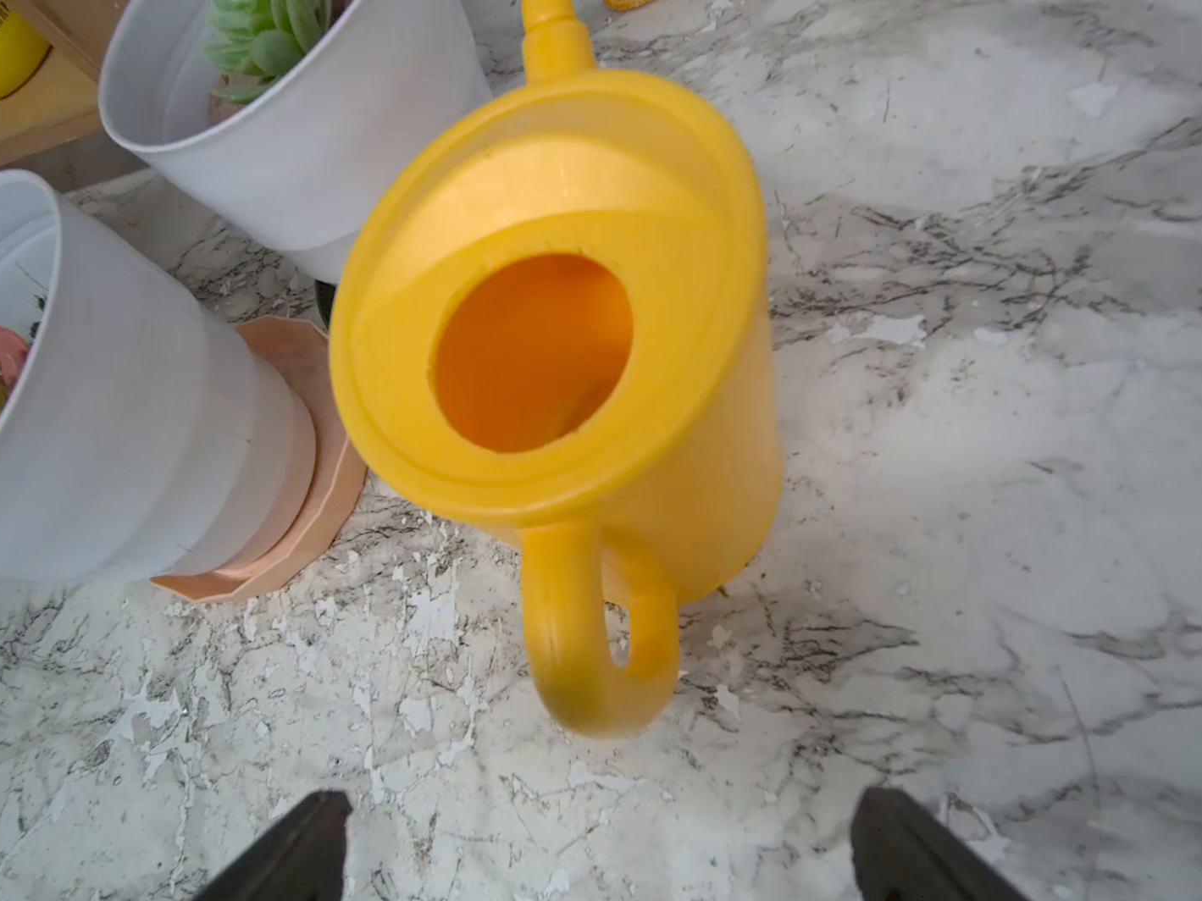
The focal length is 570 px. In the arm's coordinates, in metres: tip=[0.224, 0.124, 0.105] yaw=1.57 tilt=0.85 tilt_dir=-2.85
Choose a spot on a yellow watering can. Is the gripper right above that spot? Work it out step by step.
Yellow watering can: at (581, 446)
Spot straight below the gripper: (702, 780)
Error right in the picture ~ -0.002 m
Error up in the picture ~ 0.059 m
Picture right, in the arm's axes = (cos(yaw), sin(yaw)) = (cos(1.57), sin(1.57)) = (0.001, 1.000)
Picture up, in the arm's axes = (-sin(yaw), cos(yaw)) = (-1.000, 0.001)
Move = error right * picture right + error up * picture up = -0.002 * (0.001, 1.000) + 0.059 * (-1.000, 0.001) = (-0.059, -0.002) m
Target = tip + move = (0.224, 0.124) + (-0.059, -0.002) = (0.165, 0.122) m
Distance to move = sqrt((-0.059)**2 + (-0.002)**2) = 0.059 m
Lined up (within 0.02 m)? 0.059 >= 0.02, so no
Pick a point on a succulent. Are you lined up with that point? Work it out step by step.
Succulent: at (271, 33)
Spot straight below the gripper: (702, 780)
Error right in the picture ~ -0.112 m
Error up in the picture ~ 0.212 m
Picture right, in the arm's axes = (cos(yaw), sin(yaw)) = (cos(1.57), sin(1.57)) = (0.001, 1.000)
Picture up, in the arm's axes = (-sin(yaw), cos(yaw)) = (-1.000, 0.001)
Move = error right * picture right + error up * picture up = -0.112 * (0.001, 1.000) + 0.212 * (-1.000, 0.001) = (-0.212, -0.112) m
Target = tip + move = (0.224, 0.124) + (-0.212, -0.112) = (0.012, 0.012) m
Distance to move = sqrt((-0.212)**2 + (-0.112)**2) = 0.240 m
Lined up (within 0.02 m)? 0.240 >= 0.02, so no
